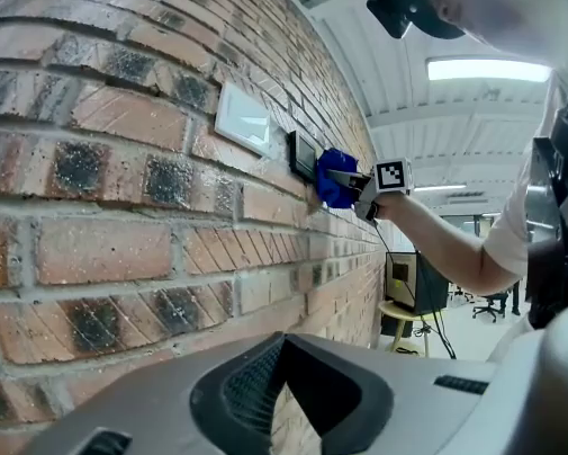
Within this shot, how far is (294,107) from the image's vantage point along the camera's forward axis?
356 millimetres

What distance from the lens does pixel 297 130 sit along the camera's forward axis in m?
0.358

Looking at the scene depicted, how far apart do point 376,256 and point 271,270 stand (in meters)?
1.313

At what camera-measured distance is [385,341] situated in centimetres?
181.4

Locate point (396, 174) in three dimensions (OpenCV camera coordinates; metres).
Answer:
(0.227, -0.113, 0.310)

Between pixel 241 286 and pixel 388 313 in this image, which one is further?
pixel 388 313

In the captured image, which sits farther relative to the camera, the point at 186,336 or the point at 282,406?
the point at 282,406

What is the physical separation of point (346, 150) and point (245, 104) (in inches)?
23.73

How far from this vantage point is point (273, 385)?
0.243 feet

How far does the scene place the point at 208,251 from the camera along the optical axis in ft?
0.562

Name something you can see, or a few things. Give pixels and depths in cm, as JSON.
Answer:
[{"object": "panel", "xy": [301, 158], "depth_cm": 33.2}, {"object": "cloth", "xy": [335, 180], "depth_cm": 40.1}]

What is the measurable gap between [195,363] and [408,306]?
156.0cm

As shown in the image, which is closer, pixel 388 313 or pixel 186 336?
pixel 186 336

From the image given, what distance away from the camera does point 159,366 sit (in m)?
0.053

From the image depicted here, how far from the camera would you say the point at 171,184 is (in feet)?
0.474

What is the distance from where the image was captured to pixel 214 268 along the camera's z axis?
6.84 inches

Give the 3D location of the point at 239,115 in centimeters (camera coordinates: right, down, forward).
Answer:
(-5.9, -15.3, 20.8)

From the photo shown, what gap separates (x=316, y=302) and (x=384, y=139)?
9.523 ft
